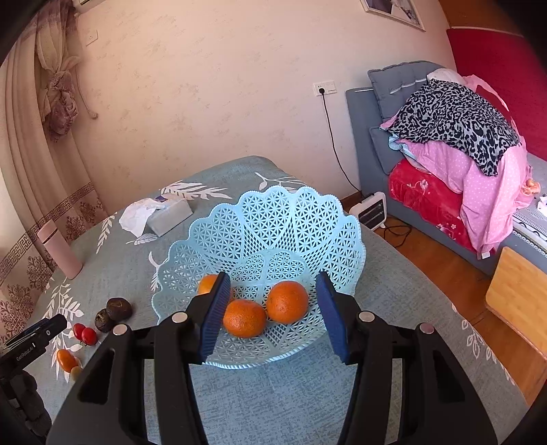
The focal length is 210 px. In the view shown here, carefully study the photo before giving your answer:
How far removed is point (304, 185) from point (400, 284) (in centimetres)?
25.8

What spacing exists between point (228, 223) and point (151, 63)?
1.14 m

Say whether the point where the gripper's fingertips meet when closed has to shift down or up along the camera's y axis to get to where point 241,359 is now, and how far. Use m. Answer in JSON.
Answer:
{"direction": "down", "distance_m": 0.061}

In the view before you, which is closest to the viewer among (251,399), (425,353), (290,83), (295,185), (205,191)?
(425,353)

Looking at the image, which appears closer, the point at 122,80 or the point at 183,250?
the point at 183,250

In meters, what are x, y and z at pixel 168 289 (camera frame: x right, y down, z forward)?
(-0.111, 0.070, 0.201)

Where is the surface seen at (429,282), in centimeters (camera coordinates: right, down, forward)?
(15.6, 5.7, 15.8)

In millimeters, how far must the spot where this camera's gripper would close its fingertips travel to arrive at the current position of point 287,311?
48

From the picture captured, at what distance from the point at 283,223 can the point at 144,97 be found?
3.641 feet

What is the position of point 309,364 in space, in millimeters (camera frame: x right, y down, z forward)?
(31, 112, 139)

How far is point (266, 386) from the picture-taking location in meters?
0.13

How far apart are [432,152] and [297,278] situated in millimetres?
1146

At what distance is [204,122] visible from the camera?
1002 mm

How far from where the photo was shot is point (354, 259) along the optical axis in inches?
6.37

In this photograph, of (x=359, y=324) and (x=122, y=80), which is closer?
(x=359, y=324)

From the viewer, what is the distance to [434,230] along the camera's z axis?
97.5 cm

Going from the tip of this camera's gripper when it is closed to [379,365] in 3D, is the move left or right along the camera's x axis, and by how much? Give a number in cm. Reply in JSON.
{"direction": "right", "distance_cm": 3.3}

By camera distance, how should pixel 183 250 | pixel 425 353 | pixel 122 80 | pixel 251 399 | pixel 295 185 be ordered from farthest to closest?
pixel 122 80 → pixel 295 185 → pixel 183 250 → pixel 251 399 → pixel 425 353

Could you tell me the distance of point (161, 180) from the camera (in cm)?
104.3

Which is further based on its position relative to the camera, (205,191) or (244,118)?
(244,118)

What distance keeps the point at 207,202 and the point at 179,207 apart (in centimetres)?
6.6

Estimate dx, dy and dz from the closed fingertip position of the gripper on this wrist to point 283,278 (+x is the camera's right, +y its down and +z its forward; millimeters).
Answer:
(12, 21, 91)

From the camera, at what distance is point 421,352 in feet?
0.16

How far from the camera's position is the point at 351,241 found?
178 millimetres

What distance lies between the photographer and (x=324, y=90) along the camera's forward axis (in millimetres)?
1140

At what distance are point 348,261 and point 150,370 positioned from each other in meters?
0.23

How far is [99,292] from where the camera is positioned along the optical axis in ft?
0.92
